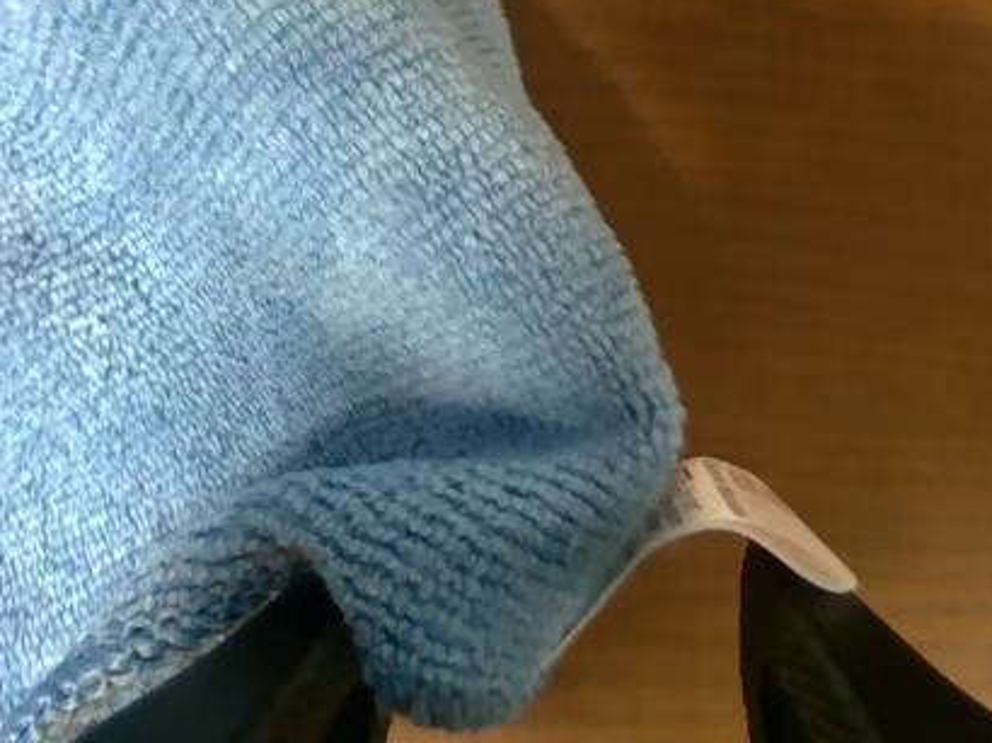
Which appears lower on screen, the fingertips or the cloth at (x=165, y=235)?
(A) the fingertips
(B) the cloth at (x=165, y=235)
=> A
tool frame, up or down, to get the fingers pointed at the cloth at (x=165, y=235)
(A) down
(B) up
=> B
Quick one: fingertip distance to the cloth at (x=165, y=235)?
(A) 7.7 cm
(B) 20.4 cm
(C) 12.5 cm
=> A
